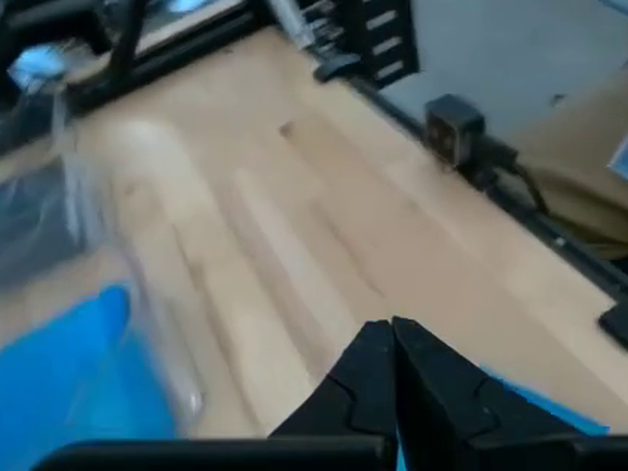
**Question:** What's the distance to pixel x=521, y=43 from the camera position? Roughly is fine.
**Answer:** 76 in.

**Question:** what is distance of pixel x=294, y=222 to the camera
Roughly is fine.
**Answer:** 16 in.

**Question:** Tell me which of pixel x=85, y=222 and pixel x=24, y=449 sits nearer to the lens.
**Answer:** Pixel x=24, y=449.

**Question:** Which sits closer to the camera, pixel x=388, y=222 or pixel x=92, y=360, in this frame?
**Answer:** Pixel x=92, y=360.

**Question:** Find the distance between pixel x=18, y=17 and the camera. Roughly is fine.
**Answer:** 31 in.

